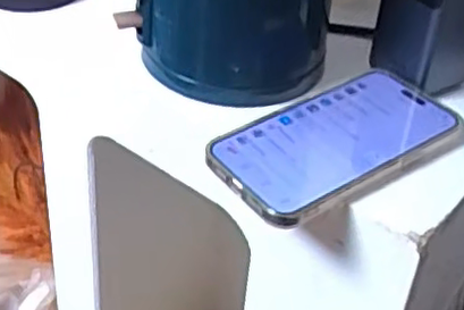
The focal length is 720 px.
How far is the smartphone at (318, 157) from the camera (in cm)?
46.4
